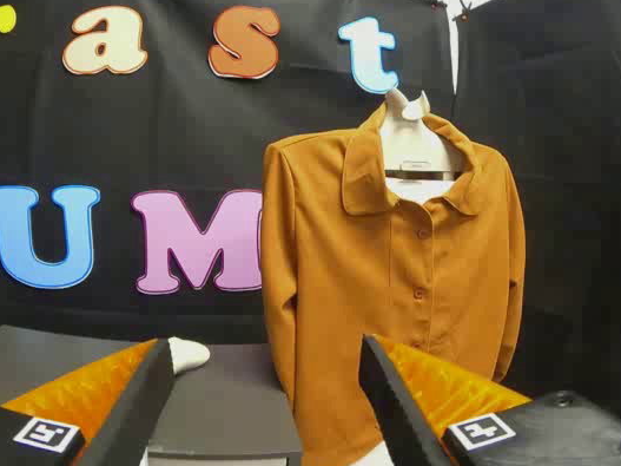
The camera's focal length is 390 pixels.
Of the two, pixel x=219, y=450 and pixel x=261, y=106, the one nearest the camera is pixel x=219, y=450.
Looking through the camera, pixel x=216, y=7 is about 87.9 cm away.
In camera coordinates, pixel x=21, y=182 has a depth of 76.8 cm.
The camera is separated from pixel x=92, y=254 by 87.2 cm.
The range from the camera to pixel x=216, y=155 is 95.8 cm.
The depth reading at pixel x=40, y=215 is 80.2 cm.
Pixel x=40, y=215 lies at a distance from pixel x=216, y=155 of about 50.1 cm.
